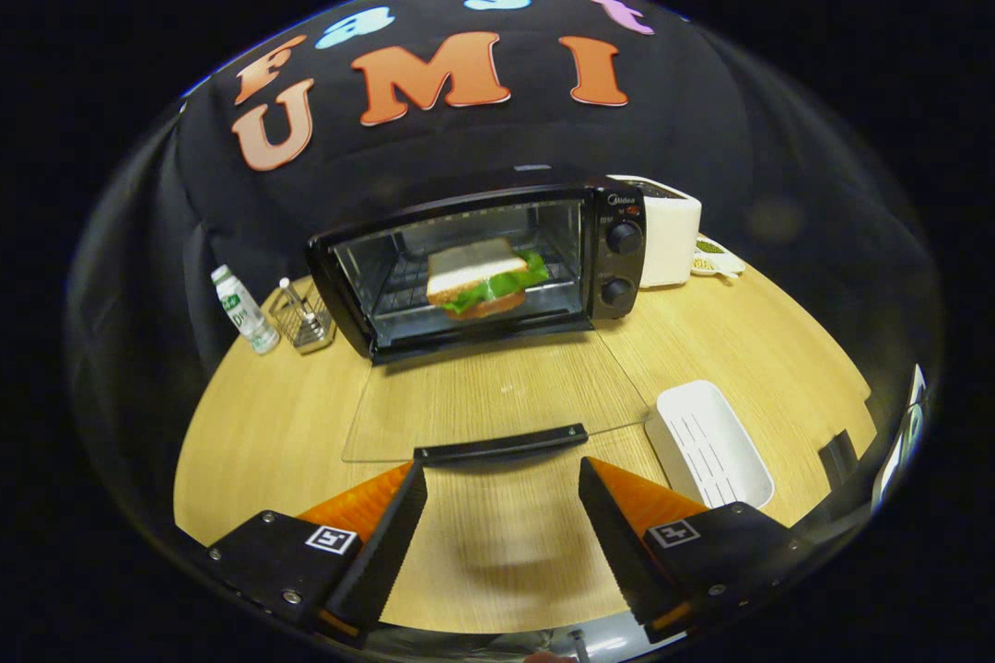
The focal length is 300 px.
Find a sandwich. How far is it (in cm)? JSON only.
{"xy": [485, 273], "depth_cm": 25.7}
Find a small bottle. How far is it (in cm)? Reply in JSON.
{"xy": [239, 305], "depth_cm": 34.2}
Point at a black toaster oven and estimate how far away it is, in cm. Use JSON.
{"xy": [521, 231], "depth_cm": 46.9}
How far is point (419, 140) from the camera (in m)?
0.52
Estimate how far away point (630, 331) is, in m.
0.35
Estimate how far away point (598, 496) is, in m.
0.11
